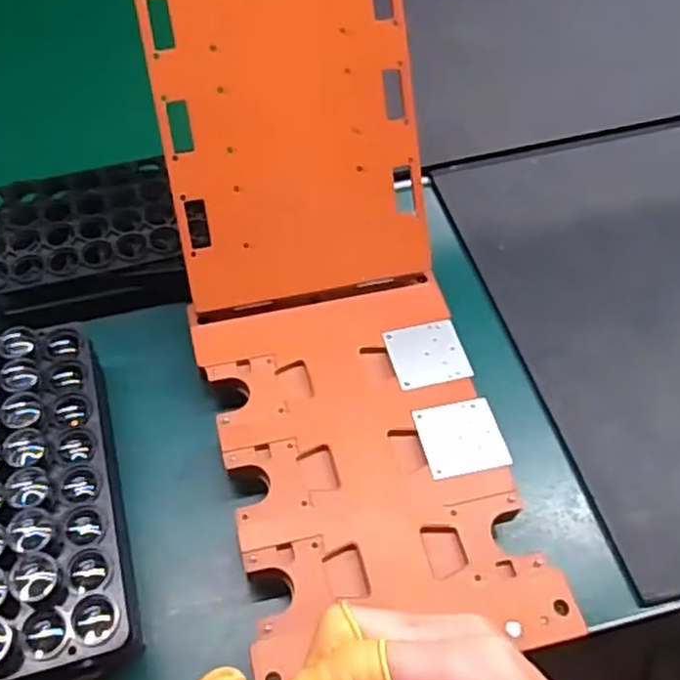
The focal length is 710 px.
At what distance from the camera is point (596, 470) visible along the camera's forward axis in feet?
1.509

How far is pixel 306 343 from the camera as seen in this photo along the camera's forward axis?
45.8 centimetres

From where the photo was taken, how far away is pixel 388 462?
16.43 inches

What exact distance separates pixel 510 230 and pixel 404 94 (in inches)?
6.23

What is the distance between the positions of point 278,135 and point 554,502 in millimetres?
285

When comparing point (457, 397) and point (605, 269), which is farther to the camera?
point (605, 269)

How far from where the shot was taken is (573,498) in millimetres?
450

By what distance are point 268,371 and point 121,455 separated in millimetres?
109

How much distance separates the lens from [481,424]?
432 millimetres

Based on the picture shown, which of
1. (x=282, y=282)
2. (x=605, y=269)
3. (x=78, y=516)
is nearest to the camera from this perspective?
(x=78, y=516)

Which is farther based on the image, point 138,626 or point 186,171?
point 186,171

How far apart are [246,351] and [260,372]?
0.059ft

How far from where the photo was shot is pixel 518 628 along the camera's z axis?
0.372 metres

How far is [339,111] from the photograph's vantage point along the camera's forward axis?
44.1 cm

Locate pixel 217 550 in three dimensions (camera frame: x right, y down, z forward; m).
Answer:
(-0.074, 0.125, 0.419)

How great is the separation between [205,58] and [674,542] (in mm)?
400

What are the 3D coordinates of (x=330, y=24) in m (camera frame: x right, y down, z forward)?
(-0.006, -0.192, 0.425)

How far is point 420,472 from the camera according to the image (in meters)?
0.415

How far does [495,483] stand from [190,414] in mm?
205

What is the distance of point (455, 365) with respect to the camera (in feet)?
1.485

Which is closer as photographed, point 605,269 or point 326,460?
point 326,460

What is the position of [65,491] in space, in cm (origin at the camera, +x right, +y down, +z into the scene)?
(-14.9, 8.2, 37.5)

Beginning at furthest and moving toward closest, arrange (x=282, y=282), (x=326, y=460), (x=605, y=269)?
(x=605, y=269) → (x=282, y=282) → (x=326, y=460)
